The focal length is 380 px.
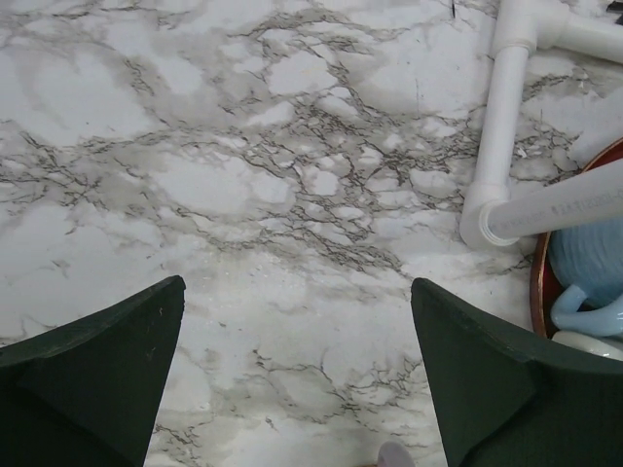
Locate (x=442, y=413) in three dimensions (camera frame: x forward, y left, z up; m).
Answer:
(0.115, -0.039, -0.053)

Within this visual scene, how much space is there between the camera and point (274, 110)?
32.4cm

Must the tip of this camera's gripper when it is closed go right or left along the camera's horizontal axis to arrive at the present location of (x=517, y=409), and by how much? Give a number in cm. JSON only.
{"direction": "right", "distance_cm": 4.6}

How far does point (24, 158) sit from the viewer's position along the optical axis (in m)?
0.312

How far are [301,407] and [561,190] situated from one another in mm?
230

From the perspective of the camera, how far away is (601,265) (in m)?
0.261

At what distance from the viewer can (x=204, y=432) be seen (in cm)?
29.0

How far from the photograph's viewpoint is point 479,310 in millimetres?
104

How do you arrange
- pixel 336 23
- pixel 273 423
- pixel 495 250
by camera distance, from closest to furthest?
1. pixel 273 423
2. pixel 495 250
3. pixel 336 23

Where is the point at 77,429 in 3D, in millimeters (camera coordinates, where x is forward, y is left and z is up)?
(82, 52, -42)

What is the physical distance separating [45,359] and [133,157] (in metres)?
0.276

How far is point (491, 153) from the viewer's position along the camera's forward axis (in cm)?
29.7

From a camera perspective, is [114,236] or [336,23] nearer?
[114,236]

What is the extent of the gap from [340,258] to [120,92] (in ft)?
0.765

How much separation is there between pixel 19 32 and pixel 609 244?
0.491 m

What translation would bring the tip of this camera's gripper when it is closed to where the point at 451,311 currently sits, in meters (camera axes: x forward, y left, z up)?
(-0.042, -0.045, -0.002)

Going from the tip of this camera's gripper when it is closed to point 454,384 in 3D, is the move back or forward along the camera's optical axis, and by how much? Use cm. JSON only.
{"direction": "back", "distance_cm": 4.4}

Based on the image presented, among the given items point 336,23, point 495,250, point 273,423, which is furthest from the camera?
point 336,23

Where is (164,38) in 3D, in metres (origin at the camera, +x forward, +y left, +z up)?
(0.329, 0.130, 0.174)

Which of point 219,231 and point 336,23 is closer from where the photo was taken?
point 219,231

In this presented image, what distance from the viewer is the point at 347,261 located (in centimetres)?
31.0

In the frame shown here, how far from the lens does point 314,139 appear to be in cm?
32.1

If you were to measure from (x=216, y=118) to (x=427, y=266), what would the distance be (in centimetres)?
21.5

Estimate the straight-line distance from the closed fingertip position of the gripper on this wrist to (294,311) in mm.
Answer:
160

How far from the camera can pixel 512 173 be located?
32.3 centimetres

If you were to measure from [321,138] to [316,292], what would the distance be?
128mm

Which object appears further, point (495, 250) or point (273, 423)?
point (495, 250)
